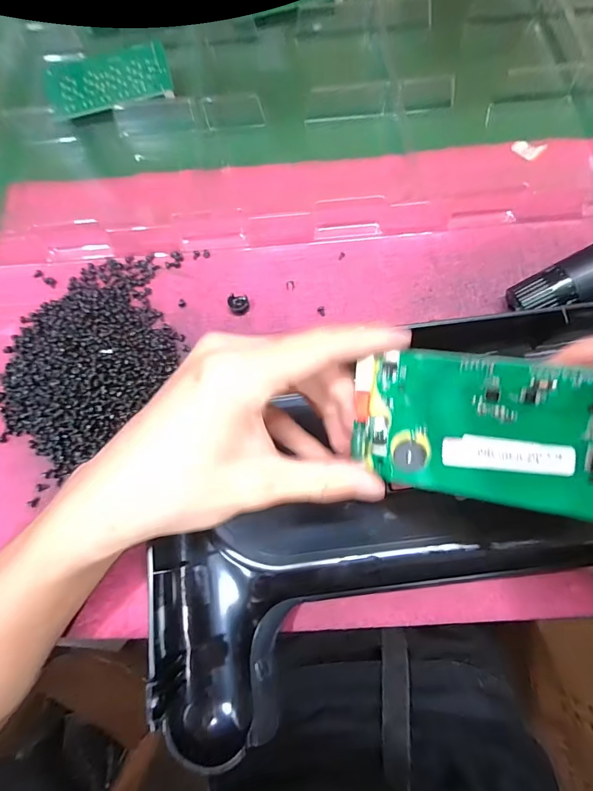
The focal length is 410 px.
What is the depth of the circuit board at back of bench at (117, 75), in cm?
34.7
